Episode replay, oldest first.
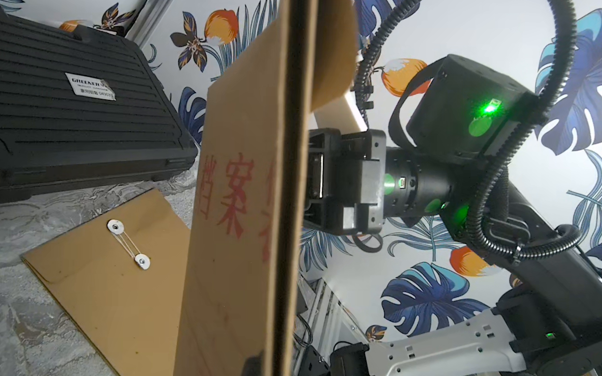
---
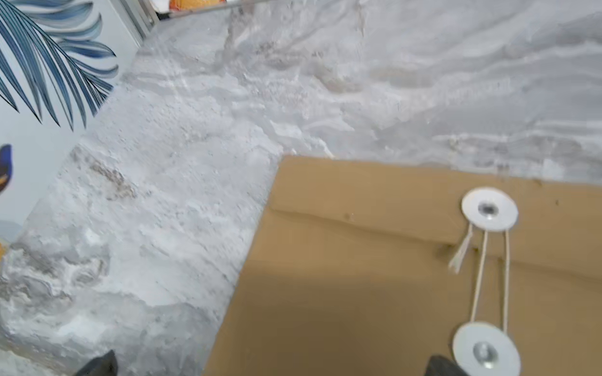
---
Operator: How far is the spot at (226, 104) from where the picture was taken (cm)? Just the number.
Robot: 28.2
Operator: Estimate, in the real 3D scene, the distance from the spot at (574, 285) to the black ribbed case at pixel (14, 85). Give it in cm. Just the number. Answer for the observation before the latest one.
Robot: 65.8
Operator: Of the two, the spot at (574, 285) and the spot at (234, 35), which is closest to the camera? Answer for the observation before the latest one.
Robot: spot at (574, 285)
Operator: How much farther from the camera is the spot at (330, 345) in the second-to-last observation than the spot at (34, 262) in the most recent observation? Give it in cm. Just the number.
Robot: 50.0
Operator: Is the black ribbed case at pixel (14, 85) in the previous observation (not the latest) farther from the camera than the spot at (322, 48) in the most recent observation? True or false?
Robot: true
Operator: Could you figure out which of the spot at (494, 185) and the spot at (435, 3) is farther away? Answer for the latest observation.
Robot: spot at (435, 3)
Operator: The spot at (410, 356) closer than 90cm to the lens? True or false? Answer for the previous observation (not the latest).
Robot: true
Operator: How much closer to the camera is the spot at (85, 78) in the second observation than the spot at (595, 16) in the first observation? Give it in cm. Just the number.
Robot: 24.4
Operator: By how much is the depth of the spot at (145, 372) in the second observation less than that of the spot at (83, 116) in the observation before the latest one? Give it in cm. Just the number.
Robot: 26.7
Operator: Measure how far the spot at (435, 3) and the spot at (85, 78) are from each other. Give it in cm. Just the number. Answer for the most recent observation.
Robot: 35.5
